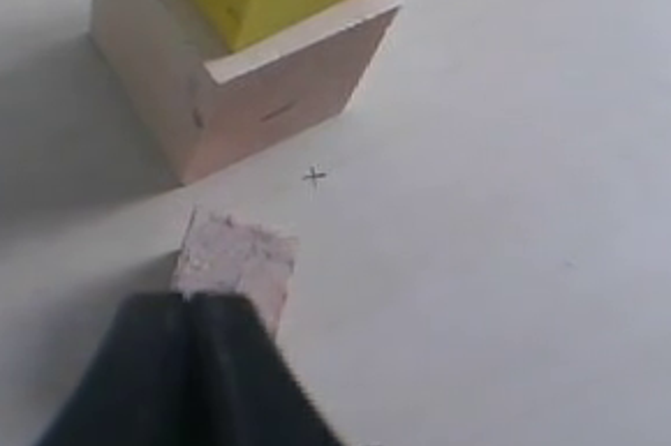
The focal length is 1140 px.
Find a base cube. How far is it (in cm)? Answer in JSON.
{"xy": [218, 105], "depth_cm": 39.1}
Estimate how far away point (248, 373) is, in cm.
9.7
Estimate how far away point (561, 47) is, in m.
0.506
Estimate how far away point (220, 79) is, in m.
0.377
